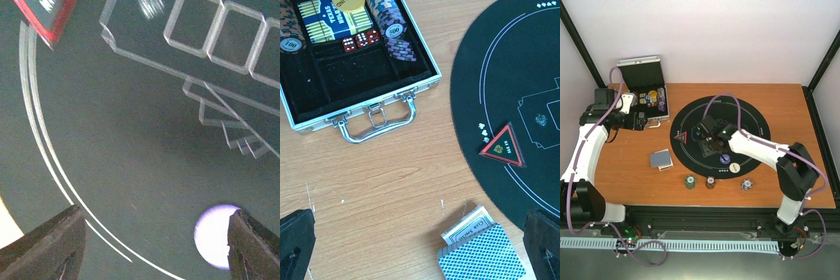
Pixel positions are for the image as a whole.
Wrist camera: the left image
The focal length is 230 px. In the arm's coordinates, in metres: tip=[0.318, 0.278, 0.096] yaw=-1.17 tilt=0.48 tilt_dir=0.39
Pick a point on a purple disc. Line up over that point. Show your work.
Purple disc: at (214, 240)
Spot straight below the gripper: (159, 186)
Gap right in the picture ≈ 0.042 m
Gap up in the picture ≈ -0.042 m
Picture right, in the arm's axes = (cos(yaw), sin(yaw)) = (cos(-1.17), sin(-1.17)) = (0.390, -0.921)
Picture up, in the arm's axes = (-sin(yaw), cos(yaw)) = (0.921, 0.390)
Move = gap right · picture right + gap up · picture up = 0.042 · (0.390, -0.921) + (-0.042) · (0.921, 0.390) = (-0.022, -0.055) m
New position = tip + move = (0.318, 0.278) + (-0.022, -0.055) = (0.296, 0.223) m
Length of the move = √((-0.022)² + (-0.055)²) = 0.059 m
Lined up before the move (within 0.02 m)? 0.059 ≥ 0.02, so no
